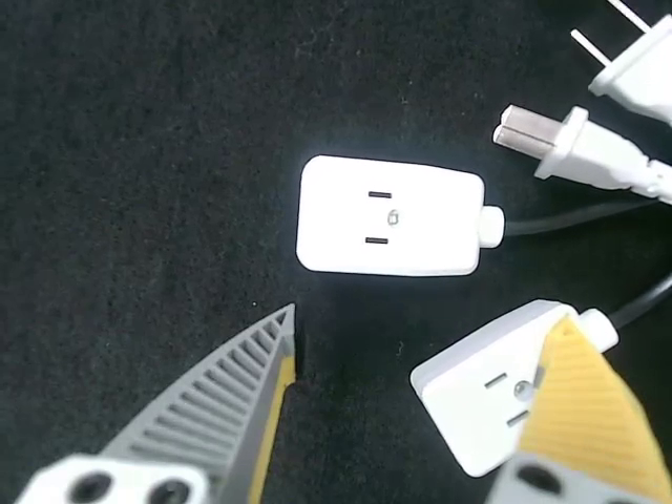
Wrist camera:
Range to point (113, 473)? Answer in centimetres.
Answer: I'd estimate 7.1 cm.
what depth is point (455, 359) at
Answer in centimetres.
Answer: 13.0 cm, roughly.
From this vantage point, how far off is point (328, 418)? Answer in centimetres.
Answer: Roughly 14.7 cm.
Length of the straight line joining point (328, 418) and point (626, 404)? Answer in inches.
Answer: 3.3 in or so.
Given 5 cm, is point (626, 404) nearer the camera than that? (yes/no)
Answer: No
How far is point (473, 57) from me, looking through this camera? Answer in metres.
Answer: Approximately 0.141 m.
